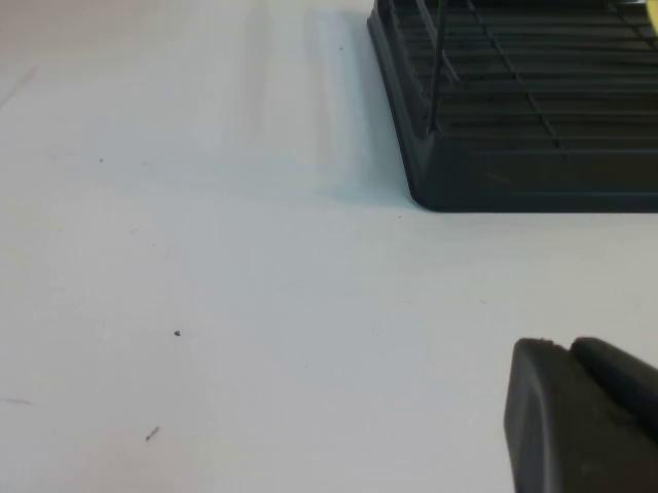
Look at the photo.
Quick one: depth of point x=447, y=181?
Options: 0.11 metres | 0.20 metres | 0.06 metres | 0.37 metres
0.37 metres
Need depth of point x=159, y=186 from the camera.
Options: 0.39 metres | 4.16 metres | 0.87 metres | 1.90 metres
0.39 metres
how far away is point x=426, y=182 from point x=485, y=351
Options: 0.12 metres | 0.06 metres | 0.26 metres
0.12 metres
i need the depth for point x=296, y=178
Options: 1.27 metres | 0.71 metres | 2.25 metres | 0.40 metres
0.40 metres
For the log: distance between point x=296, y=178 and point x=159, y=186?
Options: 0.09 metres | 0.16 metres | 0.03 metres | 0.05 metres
0.09 metres
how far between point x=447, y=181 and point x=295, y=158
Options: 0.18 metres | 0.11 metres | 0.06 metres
0.11 metres
